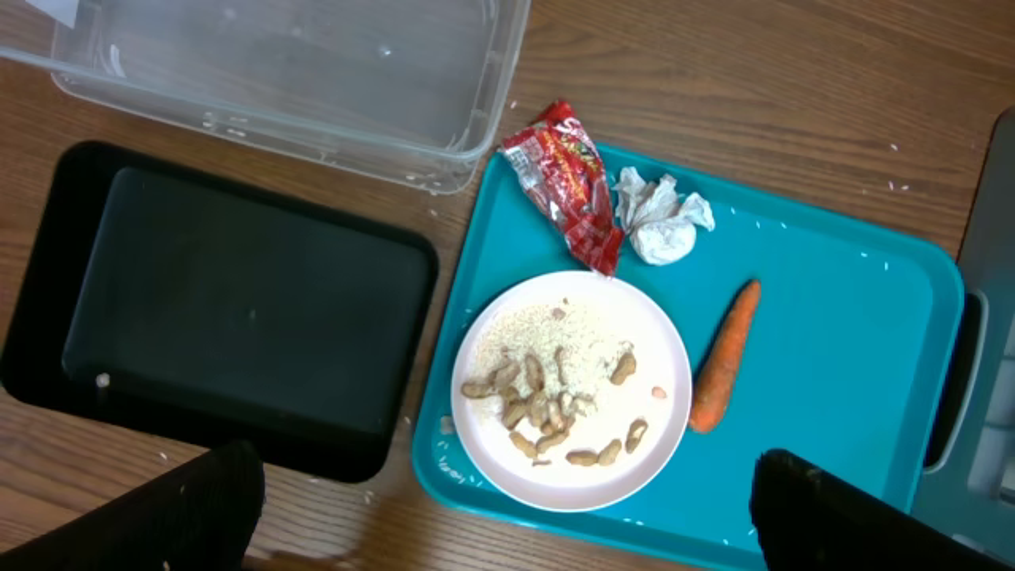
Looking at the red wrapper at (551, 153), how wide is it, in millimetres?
55 millimetres or so.
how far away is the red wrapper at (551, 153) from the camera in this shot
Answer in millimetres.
About 384 millimetres.
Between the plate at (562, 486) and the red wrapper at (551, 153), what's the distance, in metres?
My estimate is 0.258 metres.
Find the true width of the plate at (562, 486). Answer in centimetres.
Probably around 18.5 centimetres.
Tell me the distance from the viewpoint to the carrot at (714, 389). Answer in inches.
It's roughly 15.6 inches from the lens.
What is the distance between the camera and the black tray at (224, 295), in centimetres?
That's 39.4 centimetres.
